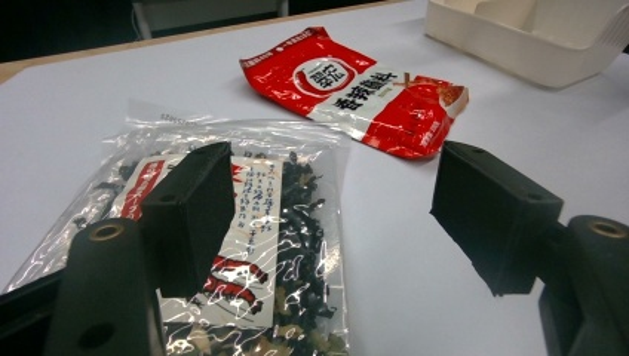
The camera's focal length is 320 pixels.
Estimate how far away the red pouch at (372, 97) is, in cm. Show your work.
True size ≈ 21.6 cm
Edges: (264, 52), (449, 129)
Apparent size = sqrt((449 - 264)^2 + (129 - 52)^2) = 200 px
Depth = focal length * true size / apparent size = 320 * 21.6 / 200 = 34.6 cm
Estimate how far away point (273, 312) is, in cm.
15.0
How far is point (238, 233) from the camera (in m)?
0.18
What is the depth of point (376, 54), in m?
0.43
